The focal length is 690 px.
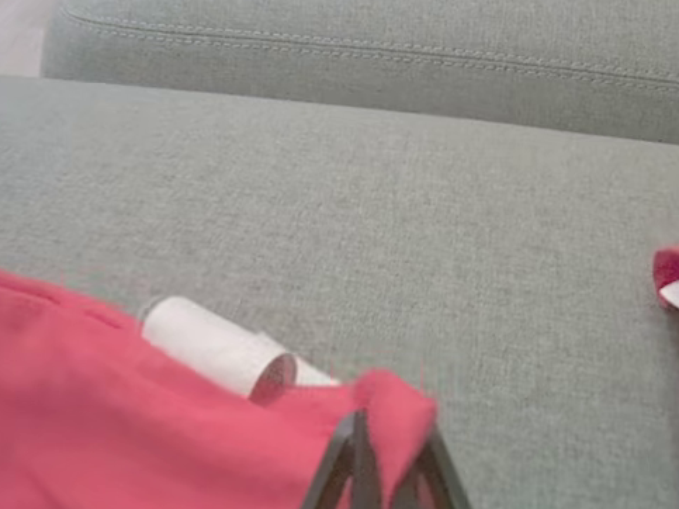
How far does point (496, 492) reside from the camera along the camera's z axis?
0.176m

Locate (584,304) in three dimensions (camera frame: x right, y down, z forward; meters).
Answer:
(0.083, 0.017, 0.231)

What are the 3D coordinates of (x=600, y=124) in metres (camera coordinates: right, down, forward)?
(0.167, -0.082, 0.452)

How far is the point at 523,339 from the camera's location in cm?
21.8

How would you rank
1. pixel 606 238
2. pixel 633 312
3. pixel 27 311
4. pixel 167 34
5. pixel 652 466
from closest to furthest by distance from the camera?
pixel 27 311
pixel 652 466
pixel 633 312
pixel 606 238
pixel 167 34

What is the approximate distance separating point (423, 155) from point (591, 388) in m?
0.140

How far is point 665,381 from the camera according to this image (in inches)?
8.07

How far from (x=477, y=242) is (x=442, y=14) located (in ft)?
0.860

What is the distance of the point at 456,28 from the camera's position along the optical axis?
1.530 feet

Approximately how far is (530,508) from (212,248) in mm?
140

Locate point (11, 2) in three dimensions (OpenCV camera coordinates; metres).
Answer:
(-0.569, -0.433, 1.319)

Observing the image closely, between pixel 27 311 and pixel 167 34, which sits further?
pixel 167 34

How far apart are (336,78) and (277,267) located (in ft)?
0.851

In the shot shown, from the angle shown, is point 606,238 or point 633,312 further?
point 606,238

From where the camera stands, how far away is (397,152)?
311mm

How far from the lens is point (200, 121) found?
0.330 meters

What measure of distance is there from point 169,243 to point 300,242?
46mm

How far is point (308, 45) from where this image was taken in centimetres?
47.5

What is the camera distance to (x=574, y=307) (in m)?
0.230

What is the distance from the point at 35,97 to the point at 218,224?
5.55 inches

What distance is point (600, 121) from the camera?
45.1cm

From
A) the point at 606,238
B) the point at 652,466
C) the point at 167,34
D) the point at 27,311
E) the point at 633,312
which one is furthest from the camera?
the point at 167,34

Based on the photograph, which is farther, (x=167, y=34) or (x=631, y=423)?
(x=167, y=34)
